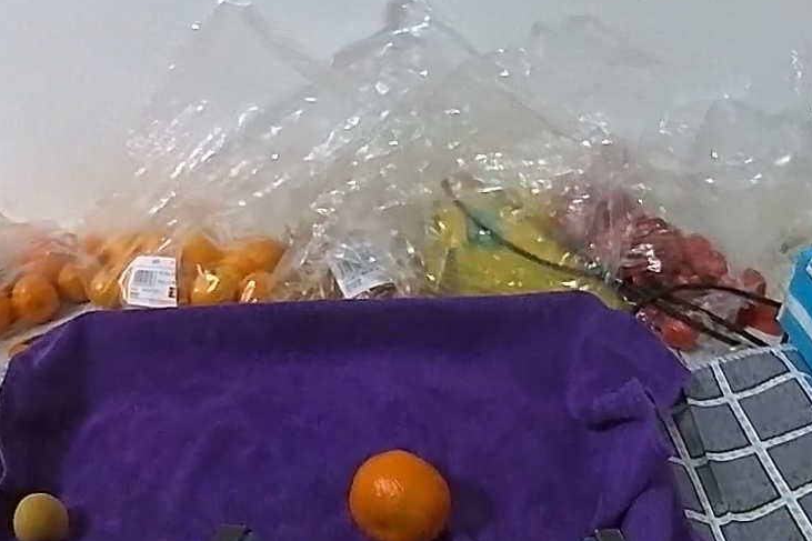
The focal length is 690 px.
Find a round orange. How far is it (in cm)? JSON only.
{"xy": [397, 492], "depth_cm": 26.9}
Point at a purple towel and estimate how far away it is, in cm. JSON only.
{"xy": [174, 427], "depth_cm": 36.6}
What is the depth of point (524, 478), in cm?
31.6
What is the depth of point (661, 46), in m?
0.462
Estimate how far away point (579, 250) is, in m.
0.415
